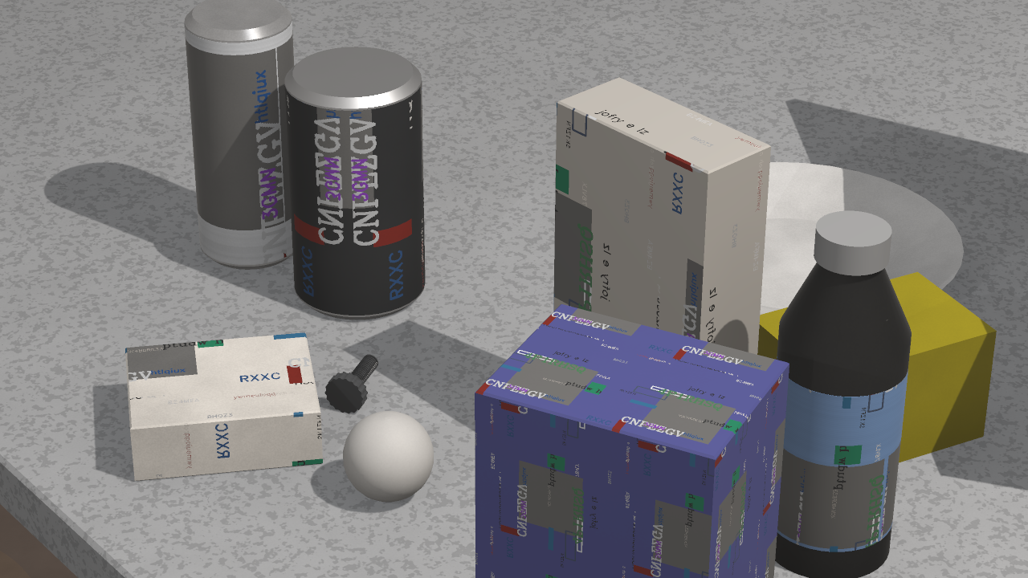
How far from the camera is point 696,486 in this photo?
2.590ft

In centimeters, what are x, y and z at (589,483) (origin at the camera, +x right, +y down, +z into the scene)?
(2.6, 6.6, 81.1)

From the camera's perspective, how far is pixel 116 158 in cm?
133.1

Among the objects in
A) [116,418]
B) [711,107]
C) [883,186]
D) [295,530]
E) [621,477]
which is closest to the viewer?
[621,477]

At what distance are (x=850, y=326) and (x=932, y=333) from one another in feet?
0.430

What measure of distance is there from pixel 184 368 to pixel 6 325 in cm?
13.5

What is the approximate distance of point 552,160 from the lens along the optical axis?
1.331 m

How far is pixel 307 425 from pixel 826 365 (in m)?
0.245

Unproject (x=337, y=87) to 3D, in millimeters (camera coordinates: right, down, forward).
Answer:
(-84, -95, 1127)

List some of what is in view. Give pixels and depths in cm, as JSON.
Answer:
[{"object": "box", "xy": [222, 406], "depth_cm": 105.7}, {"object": "bolt", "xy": [351, 386], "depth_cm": 109.7}]

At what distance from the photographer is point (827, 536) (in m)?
0.985

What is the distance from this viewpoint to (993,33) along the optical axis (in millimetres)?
1485

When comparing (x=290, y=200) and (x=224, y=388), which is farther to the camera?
(x=290, y=200)

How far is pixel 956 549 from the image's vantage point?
39.99 inches

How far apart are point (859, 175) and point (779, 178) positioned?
0.043 metres

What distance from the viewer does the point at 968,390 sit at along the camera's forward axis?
1072 mm

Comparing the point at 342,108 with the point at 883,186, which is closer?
the point at 342,108

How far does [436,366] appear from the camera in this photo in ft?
3.746
